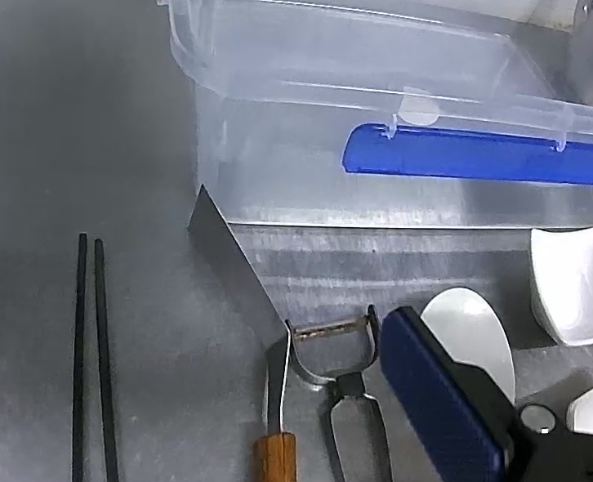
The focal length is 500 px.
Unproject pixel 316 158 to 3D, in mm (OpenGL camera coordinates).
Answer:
(11, 43, -262)

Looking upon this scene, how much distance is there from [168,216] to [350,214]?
11.6 centimetres

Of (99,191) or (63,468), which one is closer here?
(63,468)

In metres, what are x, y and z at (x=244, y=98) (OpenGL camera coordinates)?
(-0.021, 0.061, -0.210)

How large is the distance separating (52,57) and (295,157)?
0.25 m

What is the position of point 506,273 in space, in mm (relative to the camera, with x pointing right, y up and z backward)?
(154, -26, -342)

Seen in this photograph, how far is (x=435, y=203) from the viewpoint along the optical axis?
331mm

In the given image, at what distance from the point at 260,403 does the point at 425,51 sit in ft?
1.20

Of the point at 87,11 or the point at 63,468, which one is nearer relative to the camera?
the point at 63,468

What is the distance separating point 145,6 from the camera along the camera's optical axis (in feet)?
1.37

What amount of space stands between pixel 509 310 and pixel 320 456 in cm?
16.5

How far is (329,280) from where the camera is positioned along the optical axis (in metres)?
0.31

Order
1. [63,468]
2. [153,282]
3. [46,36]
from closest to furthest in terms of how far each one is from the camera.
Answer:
1. [63,468]
2. [153,282]
3. [46,36]

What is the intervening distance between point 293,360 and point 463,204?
0.519 feet

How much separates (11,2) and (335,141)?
0.37 metres

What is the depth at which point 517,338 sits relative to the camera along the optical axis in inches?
12.52

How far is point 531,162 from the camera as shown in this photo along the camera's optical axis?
0.26 metres

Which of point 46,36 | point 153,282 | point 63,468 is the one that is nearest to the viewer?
point 63,468

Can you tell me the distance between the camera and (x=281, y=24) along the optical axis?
433 millimetres

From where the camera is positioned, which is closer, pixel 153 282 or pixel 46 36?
pixel 153 282

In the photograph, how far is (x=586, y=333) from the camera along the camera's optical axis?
318 millimetres

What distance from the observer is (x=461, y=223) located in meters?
0.35

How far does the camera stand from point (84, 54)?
1.220 feet
